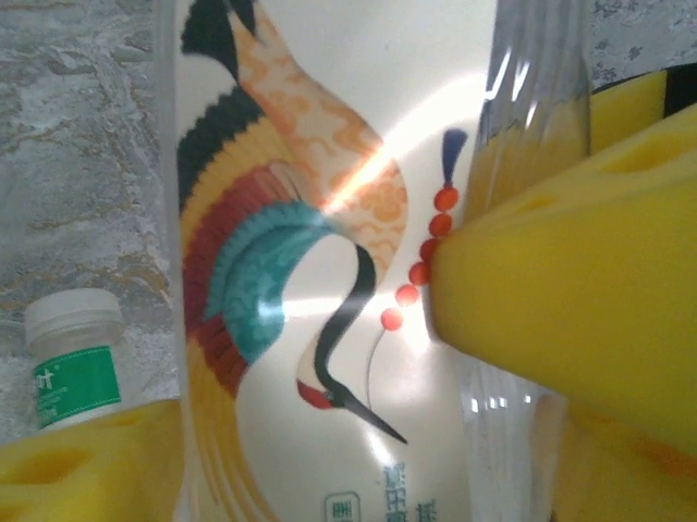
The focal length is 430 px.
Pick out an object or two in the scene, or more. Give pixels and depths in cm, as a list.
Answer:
- small white-capped plastic bottle [76, 359]: 18.6 cm
- crane-printed label [316, 218]: 6.9 cm

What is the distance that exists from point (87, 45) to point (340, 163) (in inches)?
12.01

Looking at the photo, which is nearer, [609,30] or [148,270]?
[148,270]

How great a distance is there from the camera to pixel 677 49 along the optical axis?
1.415ft

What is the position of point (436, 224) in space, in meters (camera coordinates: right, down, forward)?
(0.014, -0.006, 0.072)

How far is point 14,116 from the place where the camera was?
9.64 inches

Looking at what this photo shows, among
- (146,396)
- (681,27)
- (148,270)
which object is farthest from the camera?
(681,27)

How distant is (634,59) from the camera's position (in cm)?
45.6

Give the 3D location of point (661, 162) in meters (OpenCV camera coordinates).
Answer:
(0.036, -0.011, 0.049)

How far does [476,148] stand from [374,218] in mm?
22

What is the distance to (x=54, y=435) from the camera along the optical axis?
0.073 metres

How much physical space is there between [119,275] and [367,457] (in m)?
0.224

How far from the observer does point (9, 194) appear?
23.1 centimetres

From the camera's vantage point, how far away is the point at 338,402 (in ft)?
0.236

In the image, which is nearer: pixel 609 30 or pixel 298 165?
pixel 298 165

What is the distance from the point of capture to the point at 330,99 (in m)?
0.068

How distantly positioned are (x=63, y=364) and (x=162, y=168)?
146mm

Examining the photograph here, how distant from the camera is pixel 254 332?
2.68 inches
